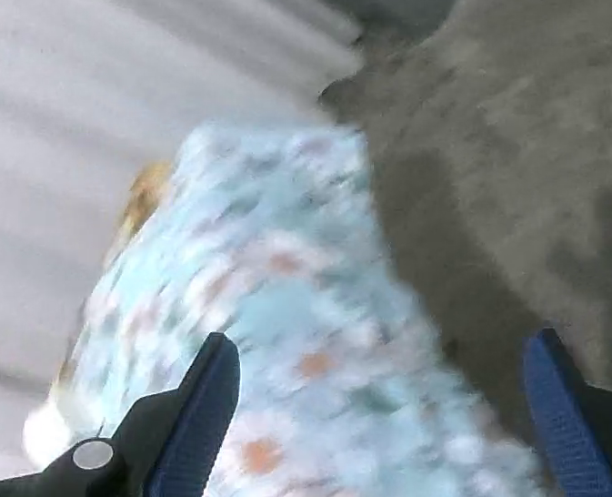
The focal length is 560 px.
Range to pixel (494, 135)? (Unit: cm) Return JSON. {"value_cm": 82.4}
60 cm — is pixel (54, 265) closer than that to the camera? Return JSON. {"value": false}
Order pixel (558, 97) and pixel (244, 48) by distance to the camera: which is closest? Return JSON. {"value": "pixel (558, 97)"}
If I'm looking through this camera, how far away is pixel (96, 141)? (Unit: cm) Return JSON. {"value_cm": 111.2}
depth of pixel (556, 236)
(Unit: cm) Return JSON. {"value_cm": 67.2}
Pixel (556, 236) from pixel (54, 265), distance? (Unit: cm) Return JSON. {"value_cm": 101.0}
